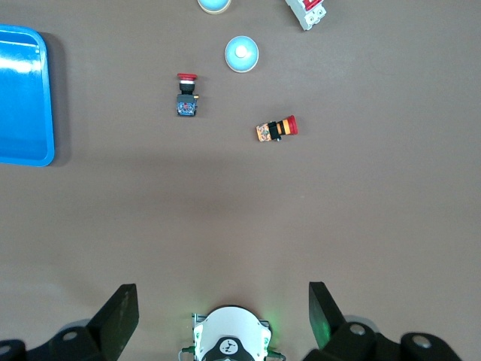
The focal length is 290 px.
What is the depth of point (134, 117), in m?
0.593
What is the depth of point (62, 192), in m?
0.642
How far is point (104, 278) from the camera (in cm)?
69.4
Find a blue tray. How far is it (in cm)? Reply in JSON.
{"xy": [46, 98], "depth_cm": 56.0}
